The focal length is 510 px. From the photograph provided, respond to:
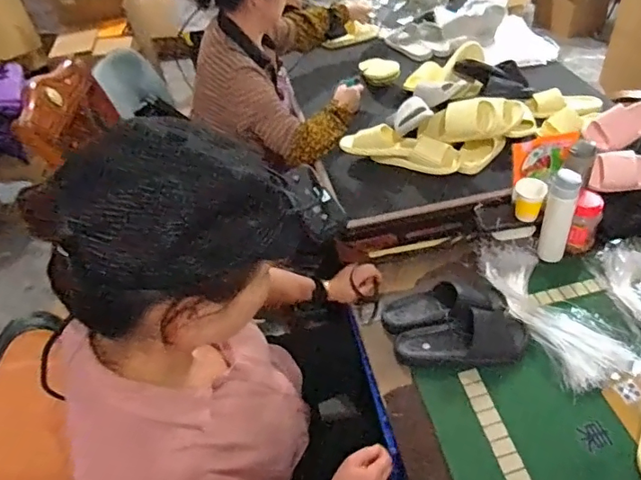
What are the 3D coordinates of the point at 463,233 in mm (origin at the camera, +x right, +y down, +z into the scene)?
(343, -16, 1168)

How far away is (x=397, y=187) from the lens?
124.3 centimetres

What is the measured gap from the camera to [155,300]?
538 millimetres

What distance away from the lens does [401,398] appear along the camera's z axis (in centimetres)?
90.4

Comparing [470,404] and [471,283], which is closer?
[470,404]

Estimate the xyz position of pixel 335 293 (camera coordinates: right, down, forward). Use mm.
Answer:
(40, 114, 1077)

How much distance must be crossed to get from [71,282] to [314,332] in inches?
27.29

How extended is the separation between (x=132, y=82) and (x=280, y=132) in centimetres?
92.2

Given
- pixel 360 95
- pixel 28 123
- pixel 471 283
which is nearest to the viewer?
pixel 471 283

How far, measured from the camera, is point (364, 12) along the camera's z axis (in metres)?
1.741

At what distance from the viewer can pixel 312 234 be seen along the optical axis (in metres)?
0.611

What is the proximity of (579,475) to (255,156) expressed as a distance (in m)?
1.009

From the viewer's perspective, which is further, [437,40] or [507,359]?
[437,40]

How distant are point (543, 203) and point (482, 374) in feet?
1.364

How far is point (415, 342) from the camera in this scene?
0.959 metres

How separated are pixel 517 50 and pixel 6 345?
5.131ft

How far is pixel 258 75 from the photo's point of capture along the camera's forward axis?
1315 mm

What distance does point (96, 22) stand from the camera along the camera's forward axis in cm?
252.2

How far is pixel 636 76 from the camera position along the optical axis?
7.348 ft

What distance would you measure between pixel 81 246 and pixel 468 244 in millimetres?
863

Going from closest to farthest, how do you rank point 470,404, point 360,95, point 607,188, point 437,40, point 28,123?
point 470,404 → point 607,188 → point 28,123 → point 360,95 → point 437,40

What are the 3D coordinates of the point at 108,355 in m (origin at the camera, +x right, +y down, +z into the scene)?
(-0.215, 0.125, 0.594)

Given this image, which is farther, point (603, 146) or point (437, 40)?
point (437, 40)
